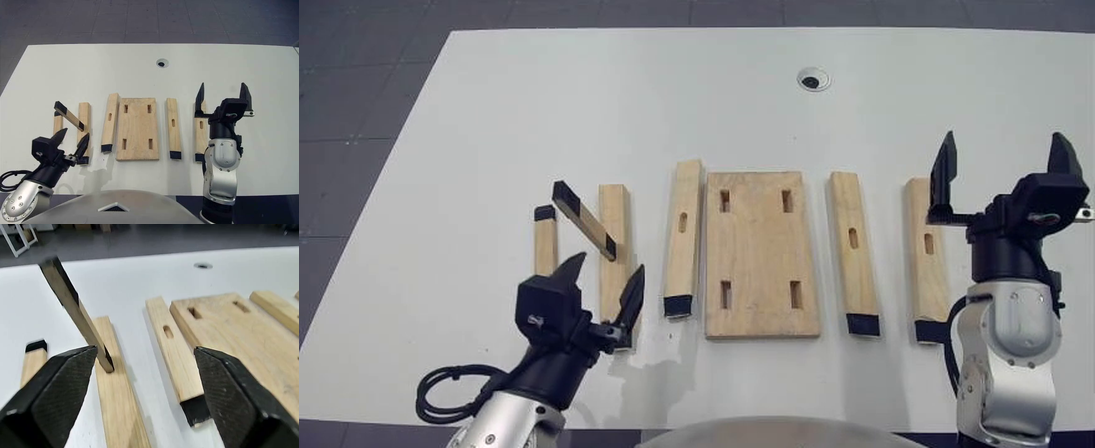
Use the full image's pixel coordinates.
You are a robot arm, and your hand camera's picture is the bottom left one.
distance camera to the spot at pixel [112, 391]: 6 in
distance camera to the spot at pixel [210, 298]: 12 in
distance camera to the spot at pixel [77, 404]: 3 in
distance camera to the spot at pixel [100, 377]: 7 in
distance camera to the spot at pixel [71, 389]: 3 in
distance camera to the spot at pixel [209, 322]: 10 in
